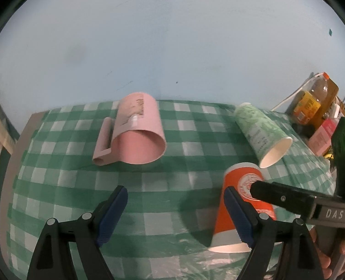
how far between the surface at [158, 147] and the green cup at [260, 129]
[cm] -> Roughly 18.4 cm.
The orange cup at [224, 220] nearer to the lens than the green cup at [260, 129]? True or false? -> True
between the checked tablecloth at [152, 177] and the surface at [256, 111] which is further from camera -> The surface at [256, 111].
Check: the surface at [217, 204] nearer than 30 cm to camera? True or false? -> True
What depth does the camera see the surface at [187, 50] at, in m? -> 0.243 m from the camera.
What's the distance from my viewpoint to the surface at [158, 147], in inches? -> It's about 8.1 in away.
